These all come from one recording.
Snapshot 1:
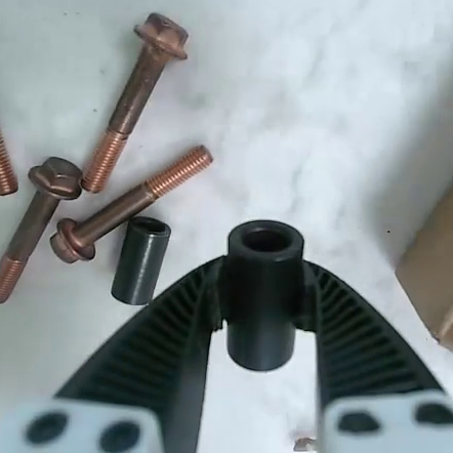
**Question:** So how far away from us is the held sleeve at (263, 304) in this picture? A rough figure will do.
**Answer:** approximately 5 in

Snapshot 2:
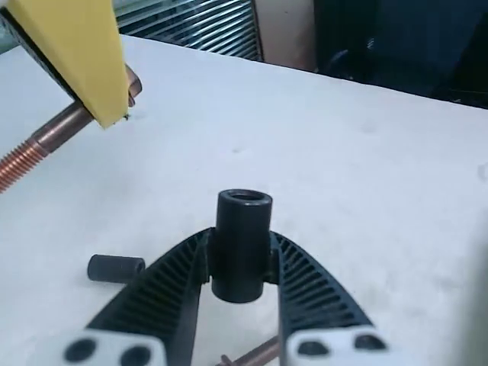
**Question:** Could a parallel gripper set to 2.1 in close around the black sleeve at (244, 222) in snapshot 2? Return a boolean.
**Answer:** true

